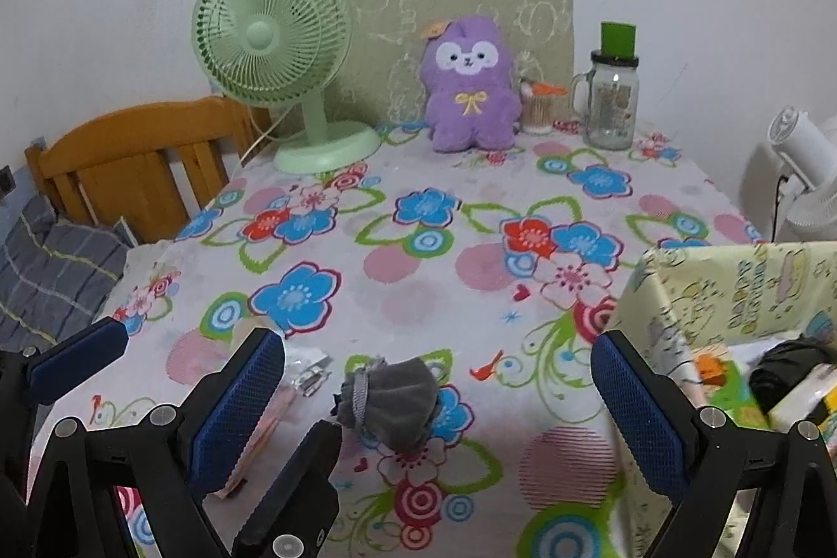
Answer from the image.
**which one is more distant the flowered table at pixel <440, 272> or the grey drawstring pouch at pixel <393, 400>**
It's the flowered table.

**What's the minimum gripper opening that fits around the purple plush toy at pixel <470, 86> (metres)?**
I'd say 0.133m.

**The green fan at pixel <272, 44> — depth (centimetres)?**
It's 39.9cm away.

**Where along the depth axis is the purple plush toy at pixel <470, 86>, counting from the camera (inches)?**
It's about 20.7in away.

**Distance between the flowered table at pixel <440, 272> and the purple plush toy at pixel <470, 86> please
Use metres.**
approx 0.302m

